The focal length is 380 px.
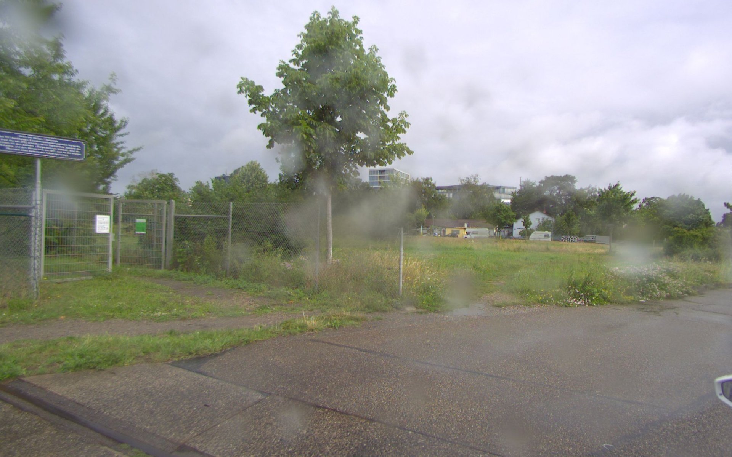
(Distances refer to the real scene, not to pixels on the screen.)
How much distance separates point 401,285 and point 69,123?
8.38m

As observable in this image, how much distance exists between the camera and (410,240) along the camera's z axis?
30029 millimetres

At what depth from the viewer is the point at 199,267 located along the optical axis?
9980 mm

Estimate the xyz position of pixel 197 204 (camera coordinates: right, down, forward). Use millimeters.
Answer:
(-5658, -845, 12369)

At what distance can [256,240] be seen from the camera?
1103cm

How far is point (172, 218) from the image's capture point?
12.2 meters

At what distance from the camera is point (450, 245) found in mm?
26245

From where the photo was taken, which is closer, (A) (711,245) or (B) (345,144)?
(B) (345,144)

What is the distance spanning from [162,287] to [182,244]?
2.57 m

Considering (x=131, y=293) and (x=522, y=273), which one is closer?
(x=131, y=293)

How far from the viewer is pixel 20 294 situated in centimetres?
653

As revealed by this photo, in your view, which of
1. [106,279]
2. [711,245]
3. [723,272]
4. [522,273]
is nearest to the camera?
[106,279]

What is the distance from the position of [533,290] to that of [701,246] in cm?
2138

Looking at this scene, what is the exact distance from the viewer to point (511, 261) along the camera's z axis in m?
16.2

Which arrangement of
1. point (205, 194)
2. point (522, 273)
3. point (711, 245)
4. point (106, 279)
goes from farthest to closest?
point (711, 245) → point (205, 194) → point (522, 273) → point (106, 279)

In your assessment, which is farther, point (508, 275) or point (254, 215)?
point (508, 275)

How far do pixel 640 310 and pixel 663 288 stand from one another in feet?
4.10

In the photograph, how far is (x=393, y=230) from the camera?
736 cm

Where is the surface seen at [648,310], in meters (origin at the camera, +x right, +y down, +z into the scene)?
(7.68, 2.10, 10.32)

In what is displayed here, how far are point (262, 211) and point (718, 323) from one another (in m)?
10.9

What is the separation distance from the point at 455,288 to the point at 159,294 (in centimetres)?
654

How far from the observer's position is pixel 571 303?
8.28 meters

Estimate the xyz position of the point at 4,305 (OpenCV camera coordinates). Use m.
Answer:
(-5.66, 1.11, 5.82)
